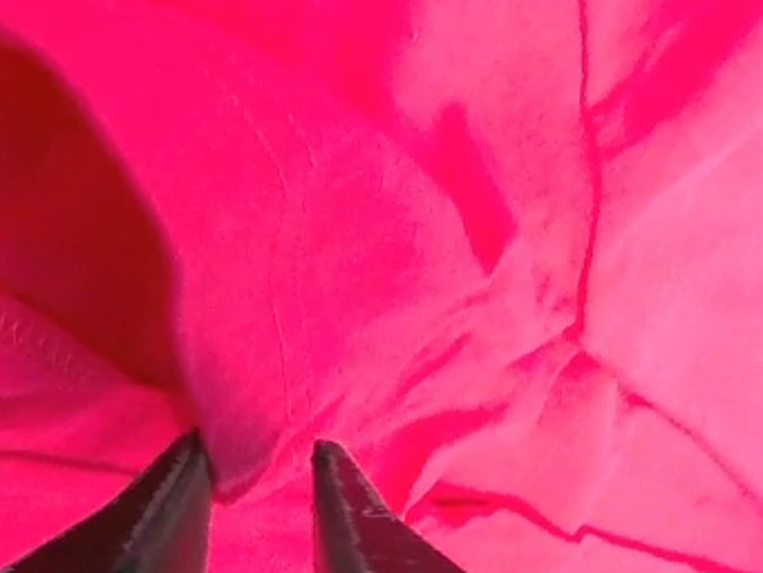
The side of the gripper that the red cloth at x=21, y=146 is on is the left.
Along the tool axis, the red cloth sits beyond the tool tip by 27 mm.
